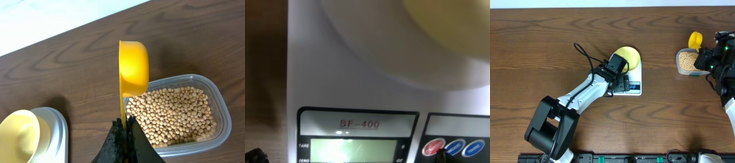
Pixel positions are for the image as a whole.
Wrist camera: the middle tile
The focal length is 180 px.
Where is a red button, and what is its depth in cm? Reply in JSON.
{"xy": [433, 148], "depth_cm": 11.3}
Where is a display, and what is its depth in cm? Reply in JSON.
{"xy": [350, 150], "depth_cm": 10.6}
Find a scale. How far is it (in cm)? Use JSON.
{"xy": [356, 94], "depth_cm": 9.4}
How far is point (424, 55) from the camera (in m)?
0.083
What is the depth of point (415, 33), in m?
0.077
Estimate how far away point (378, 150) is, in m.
0.108
